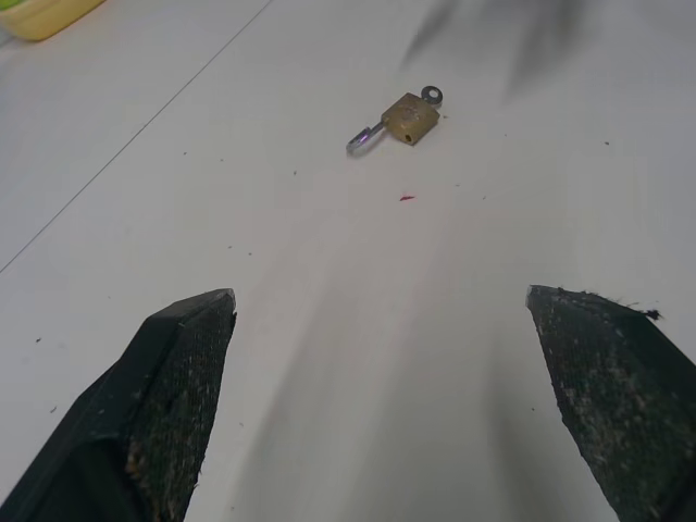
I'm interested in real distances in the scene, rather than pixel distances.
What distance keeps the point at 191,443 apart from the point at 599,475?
7.2cm

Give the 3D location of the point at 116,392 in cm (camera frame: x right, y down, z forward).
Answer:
(-3.3, 1.9, 6.2)

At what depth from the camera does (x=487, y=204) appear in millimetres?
186

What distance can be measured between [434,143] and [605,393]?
16.6 centimetres

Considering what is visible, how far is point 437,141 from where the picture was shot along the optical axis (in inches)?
8.51

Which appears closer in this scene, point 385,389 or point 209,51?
point 385,389

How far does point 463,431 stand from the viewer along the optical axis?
13.5cm

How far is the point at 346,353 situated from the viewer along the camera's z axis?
16.3 centimetres

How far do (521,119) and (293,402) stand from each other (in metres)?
0.170

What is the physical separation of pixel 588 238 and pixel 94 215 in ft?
0.858

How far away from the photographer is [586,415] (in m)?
0.078

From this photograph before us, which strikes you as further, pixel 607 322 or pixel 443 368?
pixel 443 368

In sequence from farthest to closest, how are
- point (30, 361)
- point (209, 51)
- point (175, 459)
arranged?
point (209, 51)
point (30, 361)
point (175, 459)

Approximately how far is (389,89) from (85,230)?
0.645 ft

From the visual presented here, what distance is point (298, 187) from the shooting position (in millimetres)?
222

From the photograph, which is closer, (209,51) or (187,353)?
(187,353)

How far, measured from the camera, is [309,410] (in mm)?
153

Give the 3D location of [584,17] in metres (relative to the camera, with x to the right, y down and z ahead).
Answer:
(0.134, -0.139, 0.238)

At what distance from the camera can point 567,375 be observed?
8.6cm

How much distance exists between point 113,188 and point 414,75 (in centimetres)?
19.8

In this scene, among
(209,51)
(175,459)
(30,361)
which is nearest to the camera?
(175,459)

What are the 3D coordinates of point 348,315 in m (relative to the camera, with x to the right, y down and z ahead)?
(0.001, 0.021, 0.172)

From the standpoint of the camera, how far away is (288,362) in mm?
166
